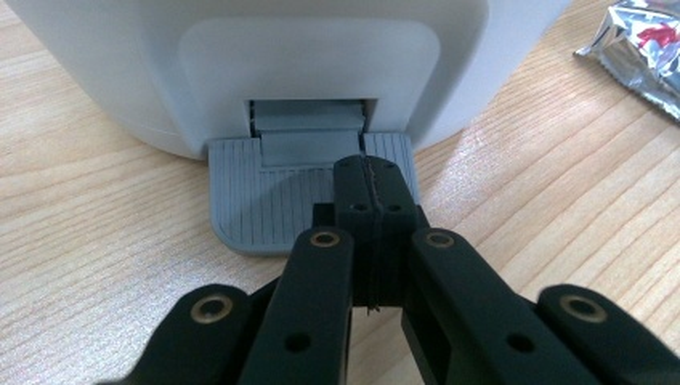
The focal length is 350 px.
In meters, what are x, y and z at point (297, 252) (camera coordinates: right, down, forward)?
(-0.009, 0.012, 0.072)

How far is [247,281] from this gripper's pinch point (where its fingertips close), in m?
0.05

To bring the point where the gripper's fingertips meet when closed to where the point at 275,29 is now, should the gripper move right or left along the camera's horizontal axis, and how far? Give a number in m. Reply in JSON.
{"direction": "left", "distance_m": 0.019}

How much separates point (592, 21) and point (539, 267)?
0.15m

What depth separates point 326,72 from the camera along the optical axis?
9.4 cm

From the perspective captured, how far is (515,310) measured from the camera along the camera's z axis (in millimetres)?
55

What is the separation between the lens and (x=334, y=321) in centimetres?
5.4

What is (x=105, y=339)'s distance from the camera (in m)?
0.10

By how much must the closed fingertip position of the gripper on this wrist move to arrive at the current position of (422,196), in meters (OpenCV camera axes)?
(0.026, 0.006, 0.023)

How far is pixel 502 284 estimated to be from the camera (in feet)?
0.20

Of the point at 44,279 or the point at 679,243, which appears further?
the point at 679,243

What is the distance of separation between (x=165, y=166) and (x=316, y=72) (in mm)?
68

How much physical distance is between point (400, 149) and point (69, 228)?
11.2 cm

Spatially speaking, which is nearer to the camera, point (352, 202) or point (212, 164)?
point (352, 202)

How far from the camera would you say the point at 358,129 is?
0.398 ft

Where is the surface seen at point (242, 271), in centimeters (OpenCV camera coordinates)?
(-3.1, 2.5, 11.1)

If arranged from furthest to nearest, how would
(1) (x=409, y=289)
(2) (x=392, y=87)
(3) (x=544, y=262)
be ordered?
(3) (x=544, y=262) → (2) (x=392, y=87) → (1) (x=409, y=289)

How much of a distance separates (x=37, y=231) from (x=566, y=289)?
0.14 meters

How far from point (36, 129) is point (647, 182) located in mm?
240

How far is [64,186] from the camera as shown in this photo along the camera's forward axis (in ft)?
0.38

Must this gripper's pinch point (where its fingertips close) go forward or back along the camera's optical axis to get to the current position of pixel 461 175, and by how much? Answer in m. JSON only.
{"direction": "forward", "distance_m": 0.029}

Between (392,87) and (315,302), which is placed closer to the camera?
(315,302)

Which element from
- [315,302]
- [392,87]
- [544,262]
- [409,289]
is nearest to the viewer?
[315,302]

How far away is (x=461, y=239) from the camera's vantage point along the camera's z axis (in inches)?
2.97

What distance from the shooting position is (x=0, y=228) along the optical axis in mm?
109

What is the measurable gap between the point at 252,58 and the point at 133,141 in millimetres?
69

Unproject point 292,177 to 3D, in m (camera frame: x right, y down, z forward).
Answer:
(-0.016, -0.005, 0.115)
